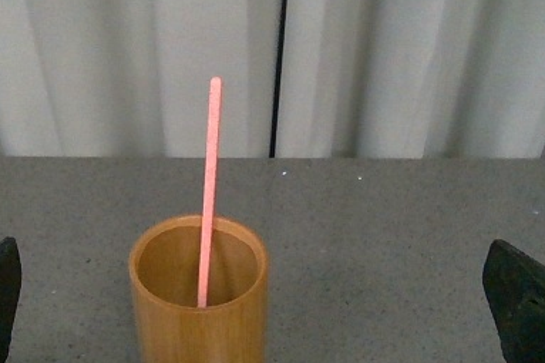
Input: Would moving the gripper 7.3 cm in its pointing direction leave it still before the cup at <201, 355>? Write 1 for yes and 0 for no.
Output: 1
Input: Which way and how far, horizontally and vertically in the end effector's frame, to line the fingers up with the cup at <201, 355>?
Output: left by 0.5 cm, down by 19.1 cm
